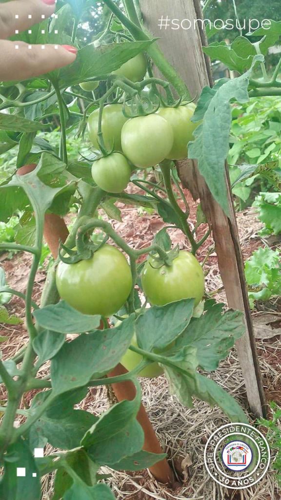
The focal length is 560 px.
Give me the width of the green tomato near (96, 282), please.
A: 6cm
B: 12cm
A
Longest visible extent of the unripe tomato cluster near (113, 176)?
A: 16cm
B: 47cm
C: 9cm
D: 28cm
D
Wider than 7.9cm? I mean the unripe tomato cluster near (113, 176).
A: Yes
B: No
A
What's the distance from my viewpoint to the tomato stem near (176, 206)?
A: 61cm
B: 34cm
A
